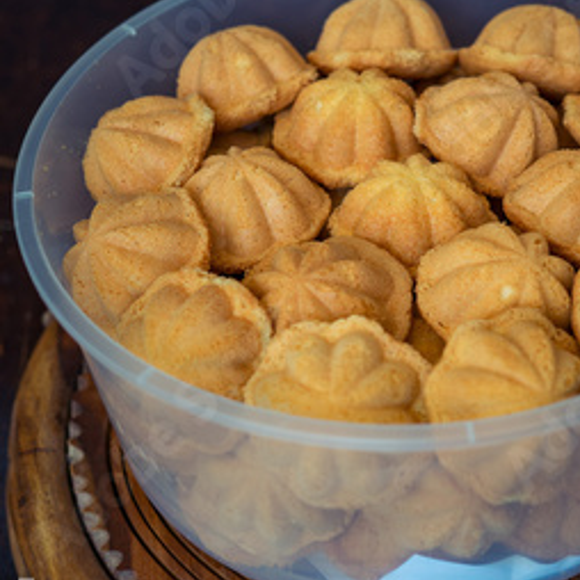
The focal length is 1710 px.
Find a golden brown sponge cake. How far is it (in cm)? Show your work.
Pixel: (334, 284)
Edges: (245, 277), (409, 291)
Size in pixels = sqrt((409 - 245)^2 + (291 - 277)^2) = 165 px
True size: about 4.3 cm
Depth = focal length * true size / size in pixels = 1710 * 4.3 / 165 = 44.6 cm
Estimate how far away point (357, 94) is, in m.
0.484
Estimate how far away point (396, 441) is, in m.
0.392
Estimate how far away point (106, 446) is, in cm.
49.3
